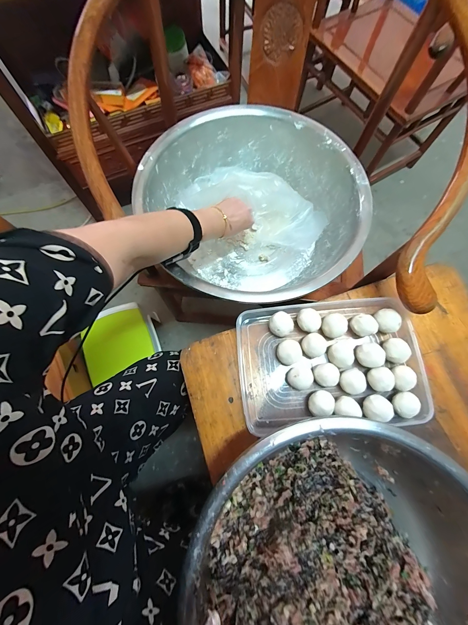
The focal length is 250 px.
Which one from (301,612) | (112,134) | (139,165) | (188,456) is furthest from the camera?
(188,456)

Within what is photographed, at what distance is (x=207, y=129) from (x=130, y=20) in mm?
462

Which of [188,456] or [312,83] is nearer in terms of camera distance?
[188,456]

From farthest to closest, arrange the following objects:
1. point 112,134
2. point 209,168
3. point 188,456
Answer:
point 188,456 → point 209,168 → point 112,134

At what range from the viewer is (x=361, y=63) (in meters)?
1.125

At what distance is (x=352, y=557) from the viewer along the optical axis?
35.3 cm

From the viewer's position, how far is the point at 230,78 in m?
0.822

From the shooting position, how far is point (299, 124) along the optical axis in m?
0.596

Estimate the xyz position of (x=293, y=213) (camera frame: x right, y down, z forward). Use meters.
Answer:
(0.136, -0.226, 0.565)

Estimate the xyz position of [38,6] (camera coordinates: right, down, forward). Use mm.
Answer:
(-397, -621, 505)

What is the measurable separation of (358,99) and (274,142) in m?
1.026

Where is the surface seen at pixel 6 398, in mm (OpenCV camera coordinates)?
(-159, 60, 174)

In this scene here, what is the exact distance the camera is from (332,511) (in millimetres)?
371

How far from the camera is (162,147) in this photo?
1.872 ft

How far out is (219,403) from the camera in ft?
1.486

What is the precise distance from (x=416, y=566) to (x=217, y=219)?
2.117ft

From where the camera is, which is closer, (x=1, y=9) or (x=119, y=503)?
(x=119, y=503)

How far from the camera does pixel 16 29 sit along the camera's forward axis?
55.9 centimetres

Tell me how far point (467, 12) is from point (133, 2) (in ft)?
2.594

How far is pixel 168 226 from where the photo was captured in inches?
14.10

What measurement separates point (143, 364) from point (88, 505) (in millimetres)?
252

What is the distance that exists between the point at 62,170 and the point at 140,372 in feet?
2.608

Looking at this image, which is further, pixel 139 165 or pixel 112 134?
pixel 139 165
